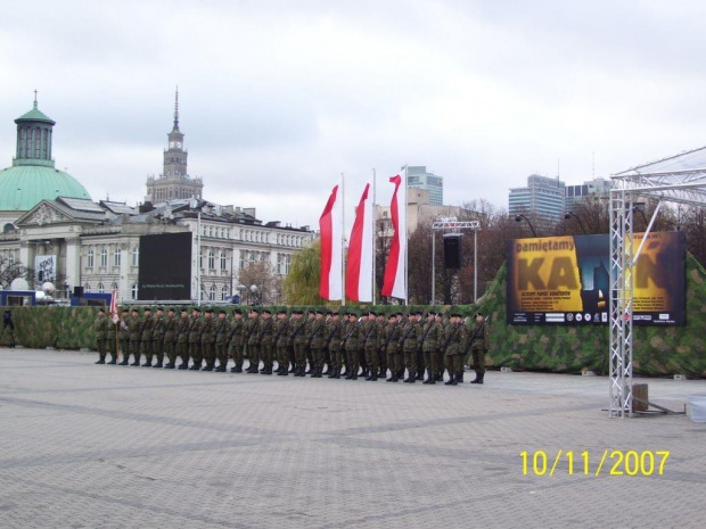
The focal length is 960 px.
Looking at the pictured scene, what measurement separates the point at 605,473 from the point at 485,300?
16.9 m

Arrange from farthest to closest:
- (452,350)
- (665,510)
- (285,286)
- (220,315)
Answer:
(285,286) → (220,315) → (452,350) → (665,510)

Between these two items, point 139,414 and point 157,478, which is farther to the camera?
point 139,414

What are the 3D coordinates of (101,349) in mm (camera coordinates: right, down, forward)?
(-7939, 2700, 30328)

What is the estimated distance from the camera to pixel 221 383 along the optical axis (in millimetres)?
22078

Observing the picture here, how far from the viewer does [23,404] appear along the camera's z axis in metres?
16.6

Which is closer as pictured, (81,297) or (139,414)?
(139,414)

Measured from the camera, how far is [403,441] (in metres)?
12.2

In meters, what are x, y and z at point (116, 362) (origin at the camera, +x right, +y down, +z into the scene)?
(-7.41, 3.07, 30.09)

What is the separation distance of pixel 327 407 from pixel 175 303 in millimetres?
27517

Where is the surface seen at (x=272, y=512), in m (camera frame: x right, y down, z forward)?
(-0.66, 2.06, 7.94)

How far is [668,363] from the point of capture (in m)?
23.3

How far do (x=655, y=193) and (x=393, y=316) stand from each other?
903cm

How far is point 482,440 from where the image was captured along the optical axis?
12.2m

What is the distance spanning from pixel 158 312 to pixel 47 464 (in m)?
18.3

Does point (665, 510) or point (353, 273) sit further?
point (353, 273)

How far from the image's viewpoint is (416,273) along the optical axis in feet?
210

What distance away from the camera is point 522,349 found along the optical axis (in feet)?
85.6

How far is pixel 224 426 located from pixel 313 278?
49.3 m

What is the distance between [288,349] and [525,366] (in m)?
6.52

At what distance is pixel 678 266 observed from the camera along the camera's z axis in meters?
23.2

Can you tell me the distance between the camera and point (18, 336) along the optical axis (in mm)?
42781

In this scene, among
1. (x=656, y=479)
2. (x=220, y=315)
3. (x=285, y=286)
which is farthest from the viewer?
(x=285, y=286)
